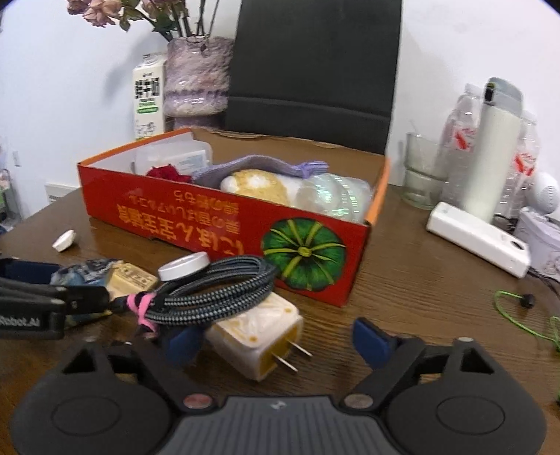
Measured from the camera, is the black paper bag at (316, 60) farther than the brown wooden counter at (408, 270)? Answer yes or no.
Yes

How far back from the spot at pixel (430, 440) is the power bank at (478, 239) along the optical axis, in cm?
23.5

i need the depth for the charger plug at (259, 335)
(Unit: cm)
12.8

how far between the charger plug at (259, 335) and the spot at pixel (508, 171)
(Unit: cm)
39.8

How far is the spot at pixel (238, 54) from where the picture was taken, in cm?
37.0

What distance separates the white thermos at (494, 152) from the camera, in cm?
27.7

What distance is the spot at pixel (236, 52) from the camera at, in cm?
37.0

